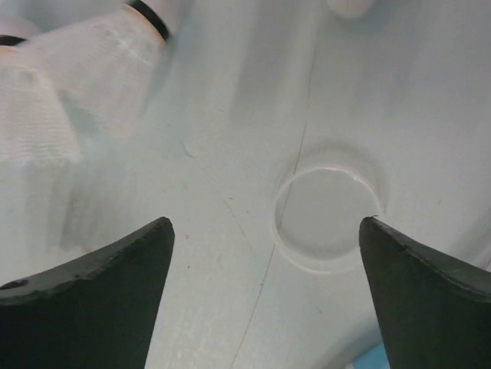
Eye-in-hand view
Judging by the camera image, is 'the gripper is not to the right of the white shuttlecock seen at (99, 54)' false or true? false
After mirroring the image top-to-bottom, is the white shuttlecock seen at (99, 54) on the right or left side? left
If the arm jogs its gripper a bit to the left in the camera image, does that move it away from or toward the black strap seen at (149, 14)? toward
